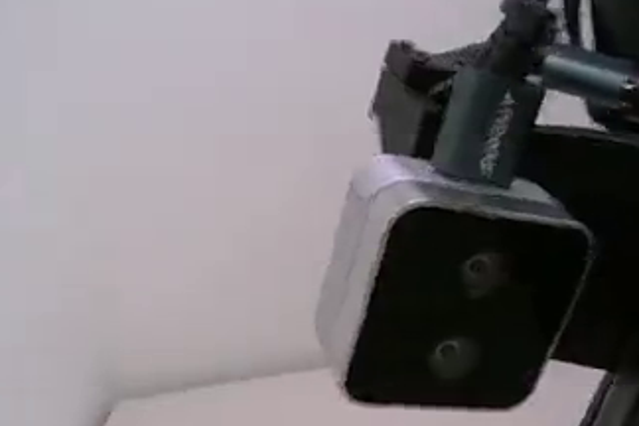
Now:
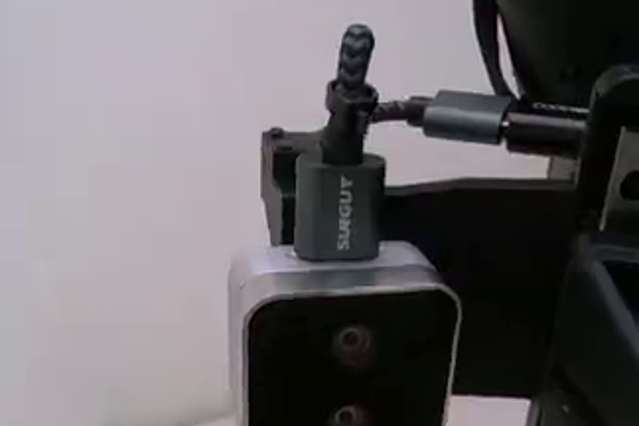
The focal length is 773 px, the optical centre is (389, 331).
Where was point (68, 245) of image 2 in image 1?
[81, 199]
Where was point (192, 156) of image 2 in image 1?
[214, 124]
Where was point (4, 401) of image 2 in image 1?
[4, 346]
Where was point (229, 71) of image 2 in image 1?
[261, 43]
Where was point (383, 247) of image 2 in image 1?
moved
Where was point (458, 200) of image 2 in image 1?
moved
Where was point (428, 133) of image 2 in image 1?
moved
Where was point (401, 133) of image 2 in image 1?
hidden
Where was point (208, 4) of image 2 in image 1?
out of view
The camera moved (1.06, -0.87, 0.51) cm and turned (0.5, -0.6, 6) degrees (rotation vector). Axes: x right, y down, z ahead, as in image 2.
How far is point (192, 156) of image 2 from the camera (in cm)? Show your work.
In image 1: (214, 124)
Lens distortion: small
With the camera's turn undone = (214, 124) rotated by (-0.5, 0.6, -6) degrees = (203, 151)
Shift in x = 203 - 192 = 11 px
Pixels from centre = 203 - 389 = -186 px
Depth = (focal length · move right - pixels from centre · move ahead) / shift = (773 · 1.06 - (-186) · 0.51) / 11 = (819.38 - (-94.86)) / 11 = 914.24 / 11 = 83.1 cm
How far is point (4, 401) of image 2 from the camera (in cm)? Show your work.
In image 1: (4, 346)
Lens distortion: small
With the camera's turn undone = (4, 346) rotated by (-0.5, 0.6, -6) degrees = (18, 392)
Shift in x = 18 - 4 = 14 px
Pixels from centre = 18 - 389 = -371 px
Depth = (focal length · move right - pixels from centre · move ahead) / shift = (773 · 1.06 - (-371) · 0.51) / 14 = (819.38 - (-189.21)) / 14 = 1008.59 / 14 = 72.0 cm
